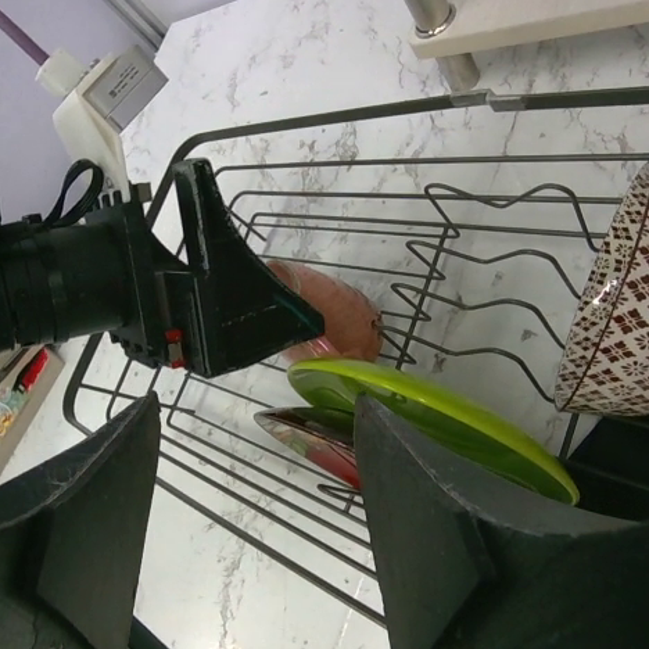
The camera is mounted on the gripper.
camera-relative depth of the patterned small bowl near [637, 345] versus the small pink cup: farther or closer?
Closer
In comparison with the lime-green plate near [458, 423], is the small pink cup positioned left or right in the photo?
Left
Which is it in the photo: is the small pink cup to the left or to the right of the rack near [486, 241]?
Left
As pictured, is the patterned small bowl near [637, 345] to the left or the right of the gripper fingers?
Right
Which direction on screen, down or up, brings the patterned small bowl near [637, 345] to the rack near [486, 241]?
Up
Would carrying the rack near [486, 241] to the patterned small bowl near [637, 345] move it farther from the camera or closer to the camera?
Closer
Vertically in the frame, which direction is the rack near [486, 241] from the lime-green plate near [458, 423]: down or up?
Up
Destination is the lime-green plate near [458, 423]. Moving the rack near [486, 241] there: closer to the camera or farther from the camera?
Closer
